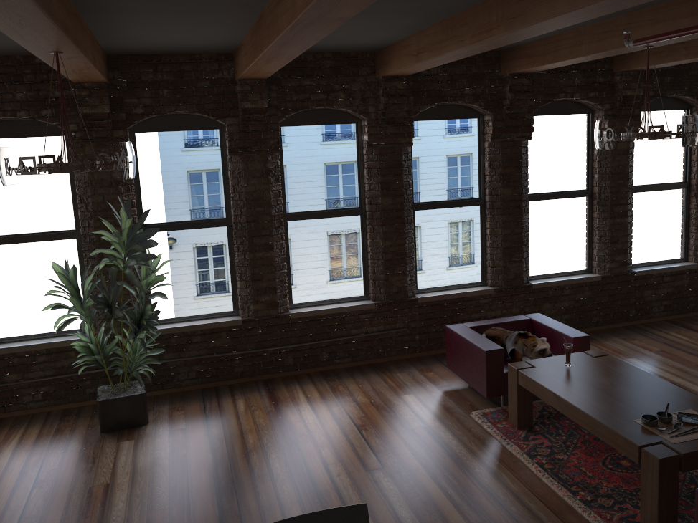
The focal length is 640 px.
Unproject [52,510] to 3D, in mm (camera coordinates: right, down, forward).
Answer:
(-2101, 1761, 4587)

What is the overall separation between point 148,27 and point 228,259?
2.70m

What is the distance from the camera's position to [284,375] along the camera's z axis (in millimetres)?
6917

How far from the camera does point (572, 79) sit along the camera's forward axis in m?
7.24

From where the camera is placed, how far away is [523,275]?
297 inches

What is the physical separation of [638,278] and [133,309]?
19.8 ft

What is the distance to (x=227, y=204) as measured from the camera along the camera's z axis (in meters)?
6.64

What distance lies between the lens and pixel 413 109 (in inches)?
267

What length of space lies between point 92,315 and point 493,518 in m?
3.84

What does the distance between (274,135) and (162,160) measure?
3.80 feet

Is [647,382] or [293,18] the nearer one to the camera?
[293,18]

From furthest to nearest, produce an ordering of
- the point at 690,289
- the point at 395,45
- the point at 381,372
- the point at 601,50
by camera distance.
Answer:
the point at 690,289 > the point at 381,372 > the point at 395,45 > the point at 601,50

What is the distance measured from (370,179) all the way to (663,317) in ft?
14.3

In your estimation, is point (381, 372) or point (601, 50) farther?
point (381, 372)

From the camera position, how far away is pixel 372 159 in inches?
269

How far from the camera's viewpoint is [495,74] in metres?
6.97

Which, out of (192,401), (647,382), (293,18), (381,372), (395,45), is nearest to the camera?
(293,18)

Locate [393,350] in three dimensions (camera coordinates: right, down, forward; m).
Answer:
(0.50, 1.01, 7.24)

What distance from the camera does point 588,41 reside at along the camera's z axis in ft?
18.0

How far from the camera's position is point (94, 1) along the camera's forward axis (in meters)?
3.77

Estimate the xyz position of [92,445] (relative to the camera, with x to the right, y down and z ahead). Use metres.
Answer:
(-2.20, 1.58, 5.54)

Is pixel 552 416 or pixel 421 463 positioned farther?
pixel 552 416

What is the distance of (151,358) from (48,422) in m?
1.08
